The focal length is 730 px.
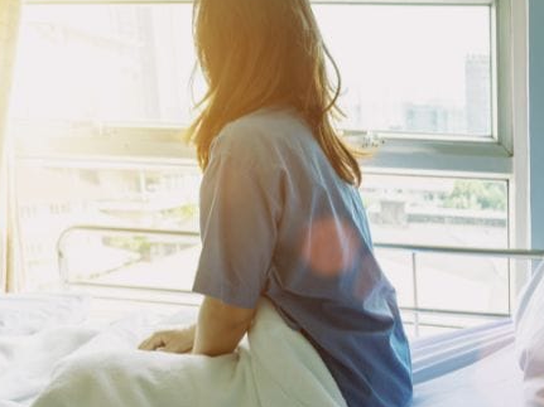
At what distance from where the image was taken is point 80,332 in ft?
4.87

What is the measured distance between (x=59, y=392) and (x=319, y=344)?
38 centimetres

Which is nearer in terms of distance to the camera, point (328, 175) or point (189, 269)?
point (328, 175)

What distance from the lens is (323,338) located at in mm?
1076

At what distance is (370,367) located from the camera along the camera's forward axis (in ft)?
3.68

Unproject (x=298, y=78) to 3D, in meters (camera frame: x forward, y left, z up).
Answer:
(1.13, -0.04, 0.19)

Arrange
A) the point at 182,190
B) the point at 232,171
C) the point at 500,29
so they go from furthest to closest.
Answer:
1. the point at 182,190
2. the point at 500,29
3. the point at 232,171

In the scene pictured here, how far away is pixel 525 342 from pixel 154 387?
0.66 meters

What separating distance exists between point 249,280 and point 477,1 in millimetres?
1530

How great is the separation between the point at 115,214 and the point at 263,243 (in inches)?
71.7

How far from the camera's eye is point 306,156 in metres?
1.07

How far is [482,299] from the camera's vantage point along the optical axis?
2395mm

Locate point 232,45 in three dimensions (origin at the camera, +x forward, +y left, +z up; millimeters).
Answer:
(1114, 60, 243)

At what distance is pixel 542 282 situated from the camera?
144cm

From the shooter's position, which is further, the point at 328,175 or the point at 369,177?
the point at 369,177

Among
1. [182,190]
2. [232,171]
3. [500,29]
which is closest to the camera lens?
[232,171]

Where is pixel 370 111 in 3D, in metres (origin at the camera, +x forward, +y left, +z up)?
(2.37, -0.32, 0.30)

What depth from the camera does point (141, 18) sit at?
2569 millimetres

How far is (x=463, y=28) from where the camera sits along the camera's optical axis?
7.41 feet

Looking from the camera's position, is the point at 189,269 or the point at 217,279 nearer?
the point at 217,279

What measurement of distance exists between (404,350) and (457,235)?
1138 millimetres

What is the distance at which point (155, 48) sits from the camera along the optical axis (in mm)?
2587

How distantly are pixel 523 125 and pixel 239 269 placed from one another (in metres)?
1.28
